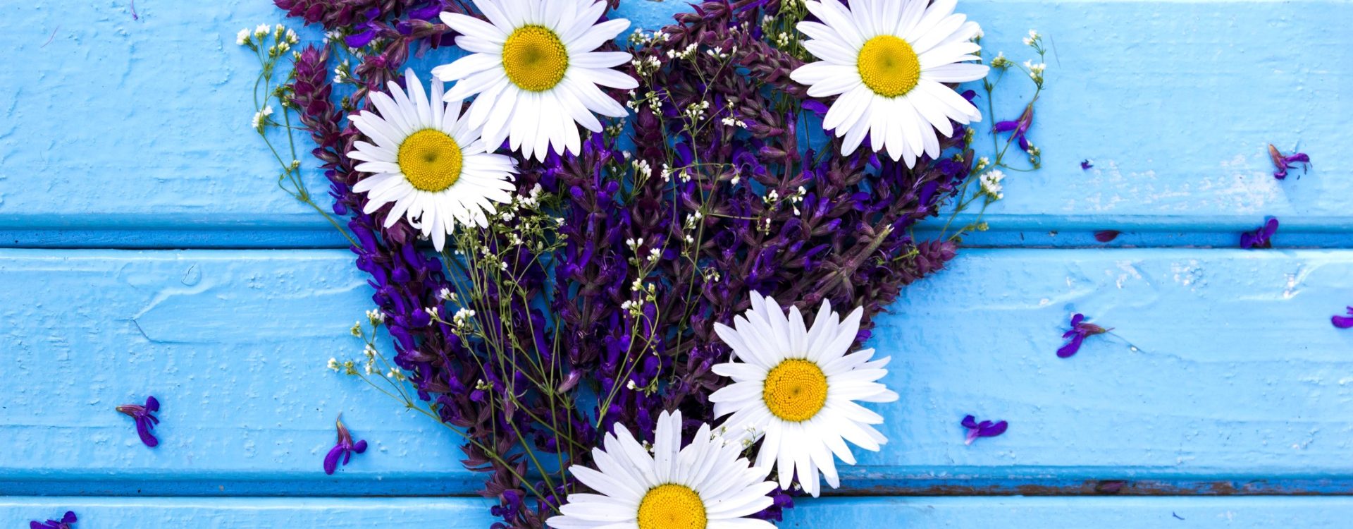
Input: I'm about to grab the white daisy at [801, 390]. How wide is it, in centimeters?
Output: roughly 5.4 centimeters
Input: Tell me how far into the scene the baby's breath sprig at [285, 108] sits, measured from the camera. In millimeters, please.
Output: roughly 284 millimeters
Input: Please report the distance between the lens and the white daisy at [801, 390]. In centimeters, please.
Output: roughly 26.6 centimeters
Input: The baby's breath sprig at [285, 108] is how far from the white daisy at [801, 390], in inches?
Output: roughly 6.2 inches
